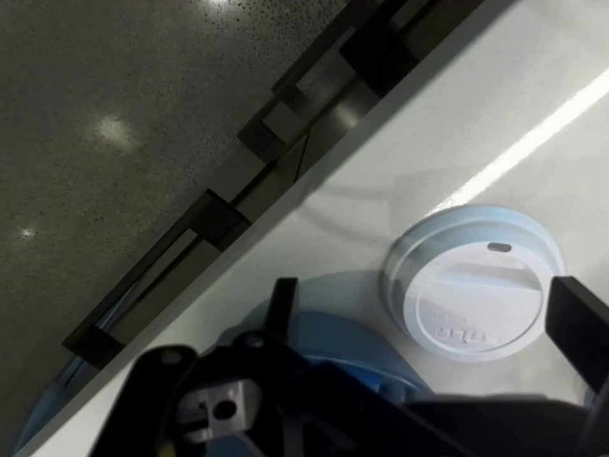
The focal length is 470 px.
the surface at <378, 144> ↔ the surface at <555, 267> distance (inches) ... 4
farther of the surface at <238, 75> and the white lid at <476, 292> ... surface at <238, 75>
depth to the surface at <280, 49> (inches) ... 41
